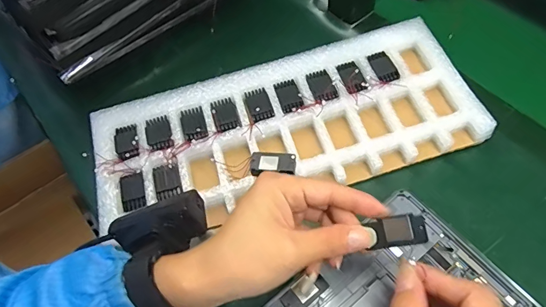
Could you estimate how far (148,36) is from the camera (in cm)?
46.7

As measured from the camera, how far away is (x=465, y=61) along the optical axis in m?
0.440

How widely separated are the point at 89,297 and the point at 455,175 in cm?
32.5

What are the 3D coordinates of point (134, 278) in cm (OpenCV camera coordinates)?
(-9.1, 8.3, 26.0)

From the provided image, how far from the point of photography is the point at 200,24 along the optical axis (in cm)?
49.8

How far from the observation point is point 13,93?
2.209 ft

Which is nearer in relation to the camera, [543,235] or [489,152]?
[543,235]

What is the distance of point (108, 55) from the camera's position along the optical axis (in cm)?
44.4

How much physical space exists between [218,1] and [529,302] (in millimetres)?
445

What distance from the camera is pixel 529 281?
318 millimetres

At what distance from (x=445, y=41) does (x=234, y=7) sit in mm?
268

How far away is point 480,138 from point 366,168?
11.1cm

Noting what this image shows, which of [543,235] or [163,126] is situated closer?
[543,235]

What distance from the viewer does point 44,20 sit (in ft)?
1.190

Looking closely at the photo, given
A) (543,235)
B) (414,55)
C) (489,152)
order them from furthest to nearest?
(414,55) → (489,152) → (543,235)

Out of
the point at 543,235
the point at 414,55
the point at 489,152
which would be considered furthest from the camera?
the point at 414,55

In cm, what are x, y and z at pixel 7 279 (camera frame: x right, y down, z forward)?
(-19.7, 9.3, 29.0)

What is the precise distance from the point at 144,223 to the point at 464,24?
0.432m

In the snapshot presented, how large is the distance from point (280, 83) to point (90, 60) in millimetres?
201

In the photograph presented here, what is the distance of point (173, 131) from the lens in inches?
15.63

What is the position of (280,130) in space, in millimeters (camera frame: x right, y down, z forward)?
(7, -23, 393)

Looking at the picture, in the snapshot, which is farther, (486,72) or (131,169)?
(486,72)

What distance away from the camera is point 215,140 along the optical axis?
1.264 ft
